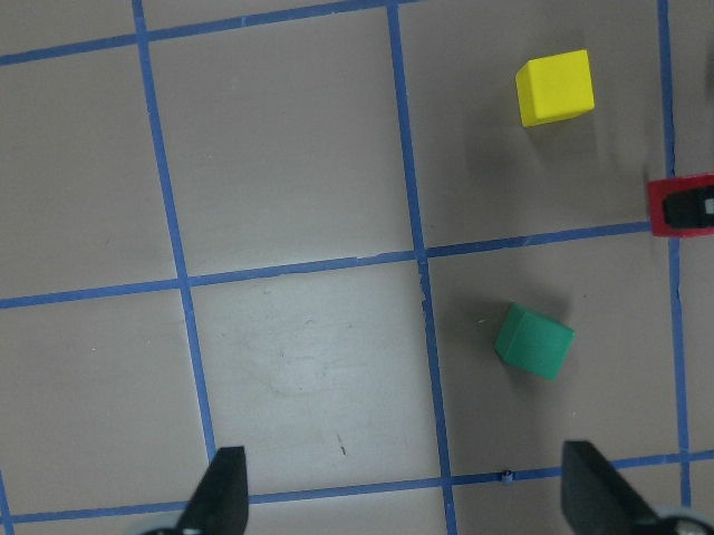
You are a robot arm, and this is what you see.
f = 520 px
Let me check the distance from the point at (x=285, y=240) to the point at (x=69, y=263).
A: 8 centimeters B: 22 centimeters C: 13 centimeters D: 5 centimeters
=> B: 22 centimeters
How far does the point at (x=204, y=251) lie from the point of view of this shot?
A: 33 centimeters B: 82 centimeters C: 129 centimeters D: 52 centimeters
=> D: 52 centimeters
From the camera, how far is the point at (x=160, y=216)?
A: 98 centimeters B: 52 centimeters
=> B: 52 centimeters
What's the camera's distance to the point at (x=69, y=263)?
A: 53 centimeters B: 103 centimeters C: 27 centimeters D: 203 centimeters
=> A: 53 centimeters
